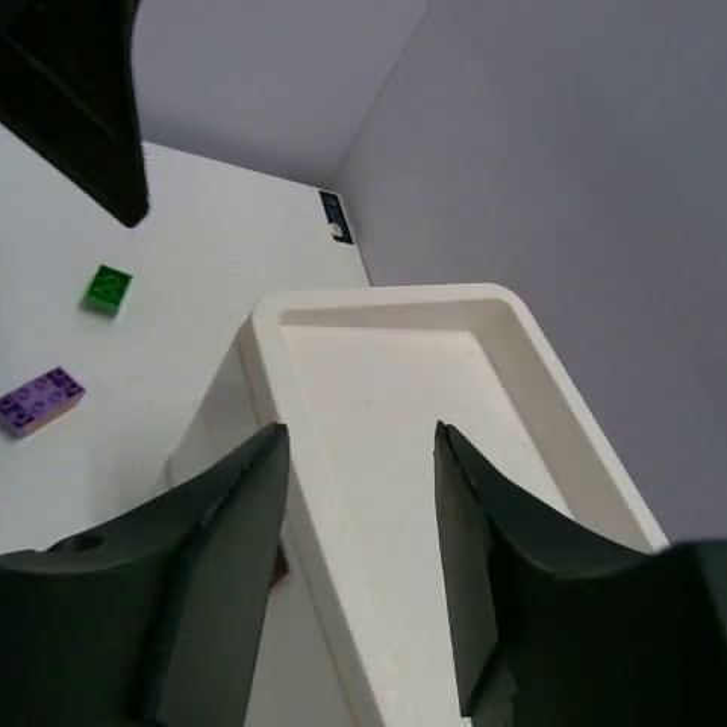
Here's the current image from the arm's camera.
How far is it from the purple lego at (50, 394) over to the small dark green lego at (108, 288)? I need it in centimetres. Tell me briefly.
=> Somewhere around 13.7 cm.
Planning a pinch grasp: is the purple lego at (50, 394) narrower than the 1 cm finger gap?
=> No.
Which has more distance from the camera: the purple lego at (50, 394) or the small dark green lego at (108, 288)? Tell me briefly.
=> Farther: the small dark green lego
